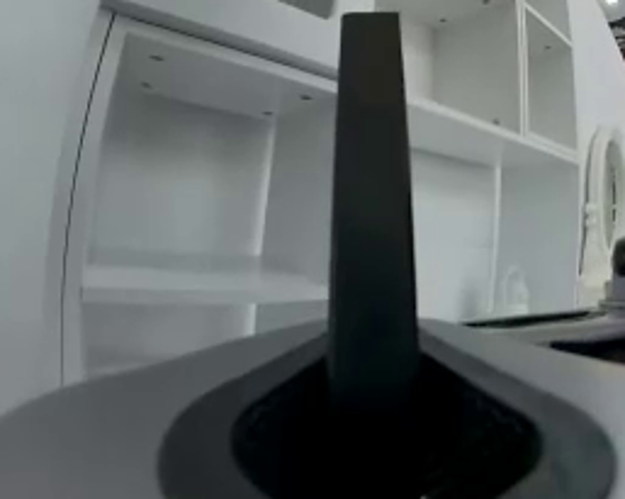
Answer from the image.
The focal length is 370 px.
Any idea how far point (480,307) is from point (536,339)?
A) 41.8 centimeters B) 27.3 centimeters C) 63.8 centimeters D) 97.5 centimeters
D
In this picture, how far from the camera is point (536,339)?
A) 11.5 centimeters B) 18.5 centimeters C) 7.1 centimeters
A
Find the depth of point (222,86).
A) 42.3 centimeters B) 67.2 centimeters
A
Looking at this photo, what's the depth of point (480,307)?
A) 99.6 centimeters B) 334.7 centimeters C) 182.6 centimeters
A
Is the distance from the camera to point (37,6) greater than the distance to point (565,174)?
A) Yes B) No
B
